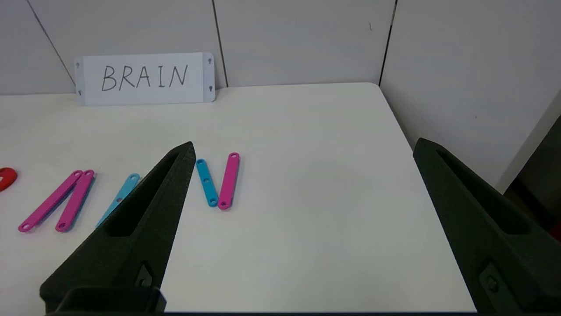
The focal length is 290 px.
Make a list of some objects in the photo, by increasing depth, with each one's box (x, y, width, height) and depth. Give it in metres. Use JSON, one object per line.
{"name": "pink plastic strip", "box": [218, 152, 22, 58], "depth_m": 0.451}
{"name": "pink plastic strip", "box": [18, 170, 65, 62], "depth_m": 0.451}
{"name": "blue plastic strip", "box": [196, 159, 22, 48], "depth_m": 0.465}
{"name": "pink plastic strip", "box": [55, 170, 40, 62], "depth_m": 0.473}
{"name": "blue plastic strip", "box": [96, 173, 44, 55], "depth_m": 0.490}
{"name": "white sign", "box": [74, 53, 141, 52], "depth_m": 0.680}

